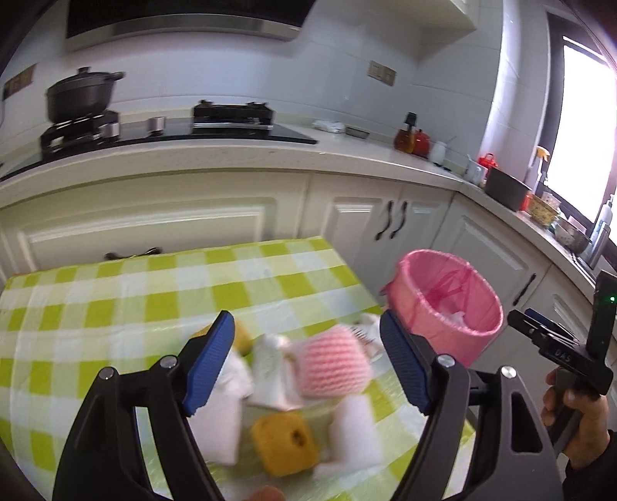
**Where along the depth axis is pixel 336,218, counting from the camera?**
57.1cm

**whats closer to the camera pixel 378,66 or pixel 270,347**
Pixel 270,347

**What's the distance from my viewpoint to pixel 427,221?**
76.4cm

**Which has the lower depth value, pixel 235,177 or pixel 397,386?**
Pixel 397,386

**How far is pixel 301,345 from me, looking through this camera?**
23.9cm

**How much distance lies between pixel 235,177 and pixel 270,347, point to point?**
29.8cm

